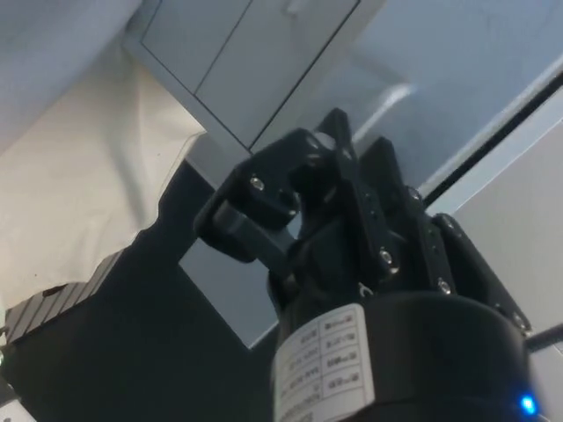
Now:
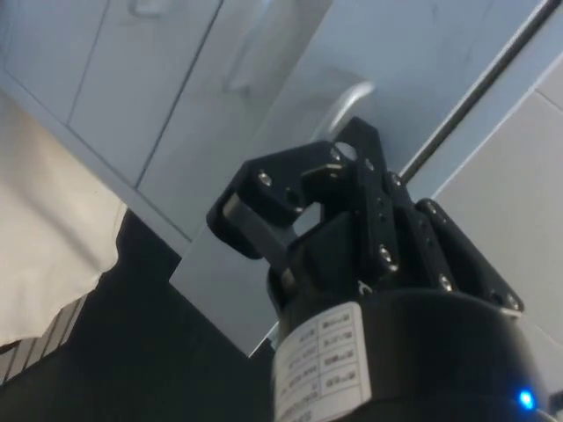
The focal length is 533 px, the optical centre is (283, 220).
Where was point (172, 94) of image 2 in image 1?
[298, 74]
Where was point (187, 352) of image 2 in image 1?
[205, 311]
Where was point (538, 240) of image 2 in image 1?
[526, 232]
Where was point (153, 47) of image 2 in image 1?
[287, 36]
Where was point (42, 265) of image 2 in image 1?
[104, 215]
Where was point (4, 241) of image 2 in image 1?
[87, 189]
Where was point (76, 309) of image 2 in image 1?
[111, 263]
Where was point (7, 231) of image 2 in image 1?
[92, 180]
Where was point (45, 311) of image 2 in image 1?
[94, 259]
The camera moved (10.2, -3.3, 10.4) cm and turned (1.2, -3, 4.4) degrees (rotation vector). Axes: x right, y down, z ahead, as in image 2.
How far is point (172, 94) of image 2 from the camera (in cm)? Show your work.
In image 1: (298, 74)
Lens distortion: small
With the camera's turn undone = (298, 74) rotated by (-1.2, 3, -4.4) degrees = (315, 84)
Disparity in x = 315 - 172 = 143 px
Pixels from centre = 315 - 283 = 32 px
Depth = (focal length · move right - pixels from centre · move ahead) / disparity = (533 · 10.2 - 32 · 10.4) / 143 = (5436.6 - 332.8) / 143 = 5103.8 / 143 = 35.7 cm
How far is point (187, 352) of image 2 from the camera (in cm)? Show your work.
In image 1: (205, 311)
Lens distortion: small
With the camera's turn undone = (205, 311) rotated by (-1.2, 3, -4.4) degrees = (241, 327)
Disparity in x = 241 - 187 = 54 px
Pixels from centre = 241 - 283 = -42 px
Depth = (focal length · move right - pixels from centre · move ahead) / disparity = (533 · 10.2 - (-42) · 10.4) / 54 = (5436.6 - (-436.8)) / 54 = 5873.4 / 54 = 108.8 cm
